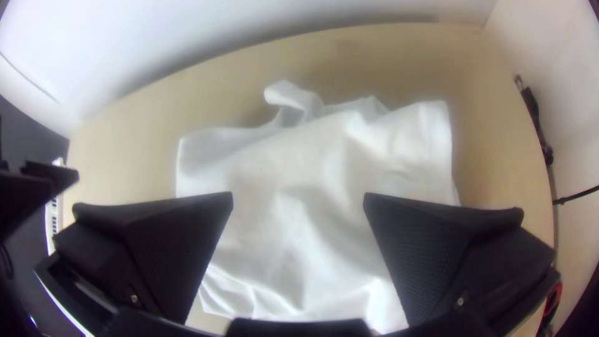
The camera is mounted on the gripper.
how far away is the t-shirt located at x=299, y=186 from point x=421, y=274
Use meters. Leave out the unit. 0.108
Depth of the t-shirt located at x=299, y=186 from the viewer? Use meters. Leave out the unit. 0.153
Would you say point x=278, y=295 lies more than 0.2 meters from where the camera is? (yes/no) no
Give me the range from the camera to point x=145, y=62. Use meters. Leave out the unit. 0.516
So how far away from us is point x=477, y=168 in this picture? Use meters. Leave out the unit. 0.200
